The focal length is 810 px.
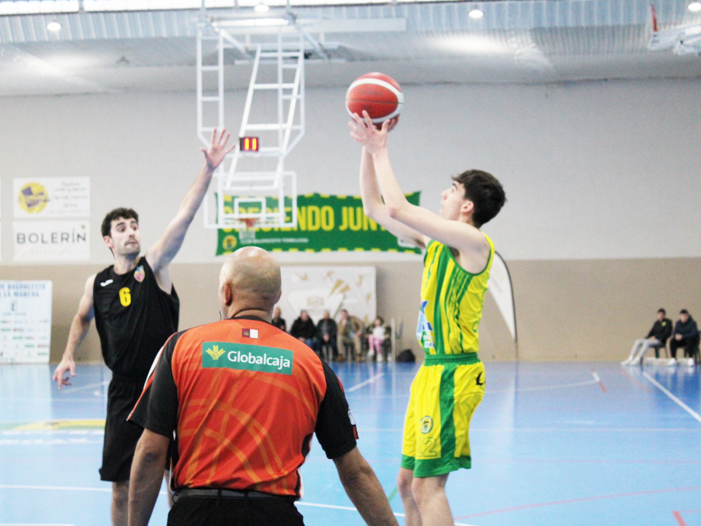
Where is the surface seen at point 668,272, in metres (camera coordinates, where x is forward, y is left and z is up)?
(20.47, -8.06, -0.23)

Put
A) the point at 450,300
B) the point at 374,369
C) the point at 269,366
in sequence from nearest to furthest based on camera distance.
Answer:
the point at 269,366 < the point at 450,300 < the point at 374,369

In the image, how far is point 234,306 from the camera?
251cm

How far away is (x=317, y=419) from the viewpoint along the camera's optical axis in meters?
2.52

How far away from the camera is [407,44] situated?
52.9 ft

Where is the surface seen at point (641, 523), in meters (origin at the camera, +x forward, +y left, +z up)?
(5.16, -1.86, -1.67)

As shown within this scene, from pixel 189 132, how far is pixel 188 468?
20.2 m

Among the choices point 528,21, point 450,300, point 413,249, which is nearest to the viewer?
point 450,300

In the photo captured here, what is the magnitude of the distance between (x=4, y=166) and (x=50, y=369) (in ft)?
21.6

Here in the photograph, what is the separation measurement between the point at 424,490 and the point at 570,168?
60.1 ft

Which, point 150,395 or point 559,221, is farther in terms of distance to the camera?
point 559,221

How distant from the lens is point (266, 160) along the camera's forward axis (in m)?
21.5

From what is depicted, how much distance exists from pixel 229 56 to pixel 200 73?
256cm

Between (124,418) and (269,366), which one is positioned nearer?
(269,366)

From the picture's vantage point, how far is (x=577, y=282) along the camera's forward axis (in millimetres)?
20768

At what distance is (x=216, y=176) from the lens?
13394 millimetres

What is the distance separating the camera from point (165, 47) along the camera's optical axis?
16.2m

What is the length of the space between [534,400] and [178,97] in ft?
45.7

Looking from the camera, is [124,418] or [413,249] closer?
[124,418]

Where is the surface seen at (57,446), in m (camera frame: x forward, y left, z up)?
(8.23, 3.00, -1.87)

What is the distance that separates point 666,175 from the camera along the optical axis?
20.5 m

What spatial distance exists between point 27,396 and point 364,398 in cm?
545

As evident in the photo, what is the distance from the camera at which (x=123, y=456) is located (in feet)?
14.1
